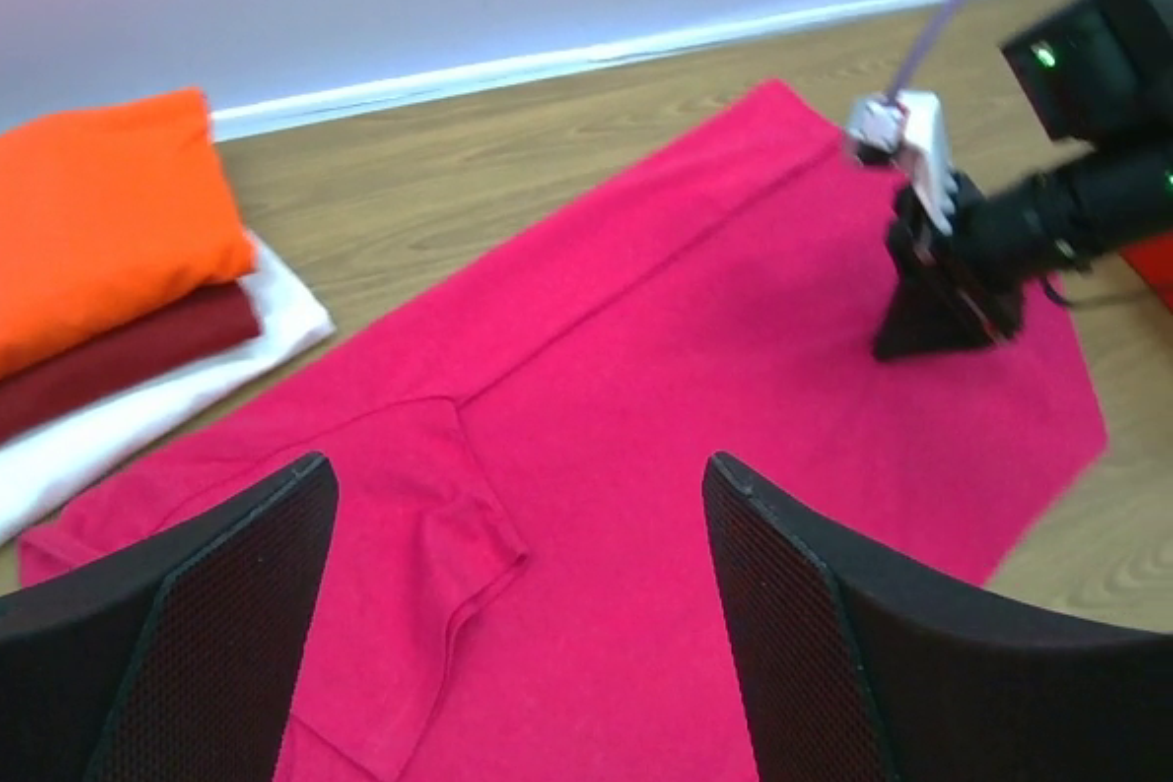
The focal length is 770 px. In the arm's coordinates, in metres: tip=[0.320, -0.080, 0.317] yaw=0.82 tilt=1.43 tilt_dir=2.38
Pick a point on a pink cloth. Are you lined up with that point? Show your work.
Pink cloth: pixel (517, 672)
Where the gripper would land, going straight down: (489, 708)
Offset right in the image ≈ 0.015 m
Offset up in the image ≈ 0.018 m
Image right, in the arm's axes = (cos(yaw), sin(yaw)) = (cos(0.82), sin(0.82)) = (0.682, 0.731)
Image up, in the arm's axes = (-sin(yaw), cos(yaw)) = (-0.731, 0.682)
Move = offset right * image right + offset up * image up = 0.015 * (0.682, 0.731) + 0.018 * (-0.731, 0.682) = (-0.003, 0.023) m
New position = tip + move = (0.320, -0.080) + (-0.003, 0.023) = (0.317, -0.057) m
Distance to move = sqrt((-0.003)^2 + 0.023^2) = 0.023 m
Lined up (within 0.02 m)? 0.023 >= 0.02, so no
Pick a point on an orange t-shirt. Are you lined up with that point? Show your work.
Orange t-shirt: pixel (83, 219)
Where the gripper would land, going straight down: (489, 708)
Offset right in the image ≈ -0.236 m
Offset up in the image ≈ 0.234 m
Image right, in the arm's axes = (cos(yaw), sin(yaw)) = (cos(0.82), sin(0.82)) = (0.682, 0.731)
Image up, in the arm's axes = (-sin(yaw), cos(yaw)) = (-0.731, 0.682)
Move = offset right * image right + offset up * image up = -0.236 * (0.682, 0.731) + 0.234 * (-0.731, 0.682) = (-0.332, -0.013) m
New position = tip + move = (0.320, -0.080) + (-0.332, -0.013) = (-0.012, -0.093) m
Distance to move = sqrt((-0.332)^2 + (-0.013)^2) = 0.332 m
Lined up (within 0.02 m)? 0.332 >= 0.02, so no
